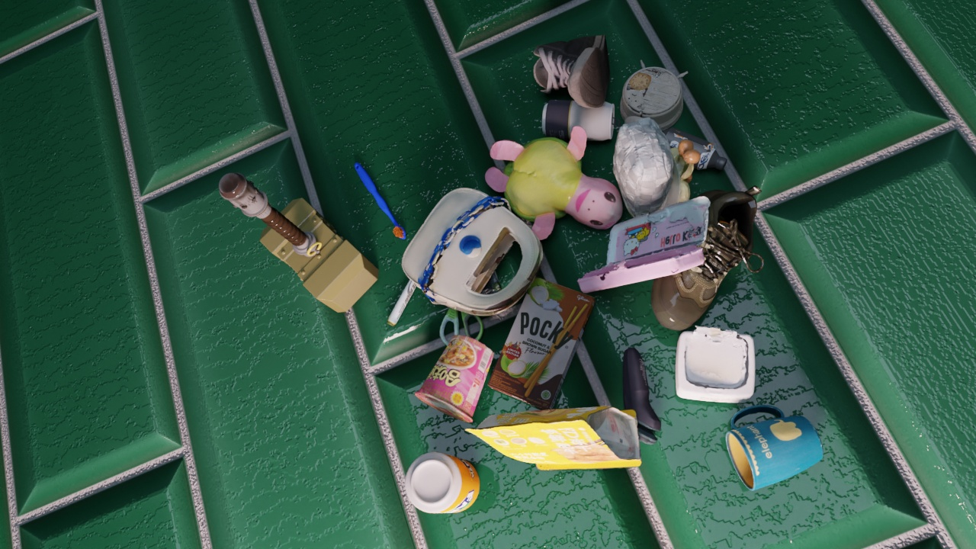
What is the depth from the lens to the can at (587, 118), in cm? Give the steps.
Opposite edges: (541, 119), (614, 122)
Actual size parallel to the image plane ≈ 12.3 cm
Apparent size = √((614 - 541)² + (122 - 119)²) = 73 px
Focal length ≈ 700 px
Distance from the camera = focal length × actual size / apparent size = 700 × 12.3 / 73 = 117.9 cm
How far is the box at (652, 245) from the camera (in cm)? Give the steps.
Opposite edges: (577, 280), (706, 237)
Actual size parallel to the image plane ≈ 19.8 cm
Apparent size = √((706 - 577)² + (280 - 237)²) = 136 px
Distance from the camera = focal length × actual size / apparent size = 700 × 19.8 / 136 = 101.9 cm
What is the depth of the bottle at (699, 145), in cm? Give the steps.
Opposite edges: (672, 128), (720, 170)
Actual size parallel to the image plane ≈ 10.2 cm
Apparent size = √((720 - 672)² + (170 - 128)²) = 64 px
Distance from the camera = focal length × actual size / apparent size = 700 × 10.2 / 64 = 111.6 cm
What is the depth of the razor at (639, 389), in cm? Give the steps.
Opposite edges: (625, 349), (653, 443)
Actual size parallel to the image plane ≈ 14.4 cm
Apparent size = √((653 - 625)² + (443 - 349)²) = 98 px
Distance from the camera = focal length × actual size / apparent size = 700 × 14.4 / 98 = 102.9 cm
